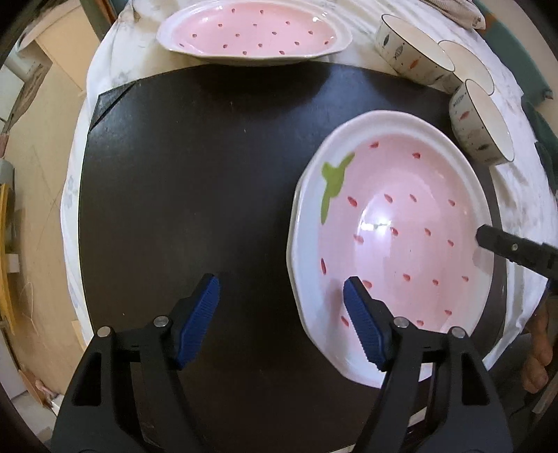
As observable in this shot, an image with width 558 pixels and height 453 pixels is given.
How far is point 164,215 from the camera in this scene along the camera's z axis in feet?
0.430

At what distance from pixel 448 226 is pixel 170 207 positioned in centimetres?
22.2

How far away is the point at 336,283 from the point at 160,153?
15.1 cm

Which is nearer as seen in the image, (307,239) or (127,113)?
(307,239)

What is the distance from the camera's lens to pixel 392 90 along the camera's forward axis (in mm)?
179

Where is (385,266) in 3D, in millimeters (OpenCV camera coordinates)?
(73, 30, 136)

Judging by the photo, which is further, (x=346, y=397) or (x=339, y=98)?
(x=339, y=98)

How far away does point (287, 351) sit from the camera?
0.131 metres

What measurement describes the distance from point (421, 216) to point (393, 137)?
6.6 cm

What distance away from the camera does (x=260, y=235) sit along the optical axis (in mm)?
138

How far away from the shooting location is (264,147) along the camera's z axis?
0.481ft

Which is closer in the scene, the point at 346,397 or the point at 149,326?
the point at 149,326

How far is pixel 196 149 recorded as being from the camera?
140mm

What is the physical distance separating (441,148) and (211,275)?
20.1 cm

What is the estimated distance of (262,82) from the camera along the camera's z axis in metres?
0.155

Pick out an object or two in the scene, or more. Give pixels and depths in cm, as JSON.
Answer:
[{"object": "pink strawberry plate", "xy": [400, 227], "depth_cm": 14.2}, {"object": "dark mat", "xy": [191, 174], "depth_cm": 13.7}]

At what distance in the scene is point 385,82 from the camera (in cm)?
17.9

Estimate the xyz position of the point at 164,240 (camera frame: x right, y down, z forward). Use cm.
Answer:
(-7.8, 1.1, 12.9)
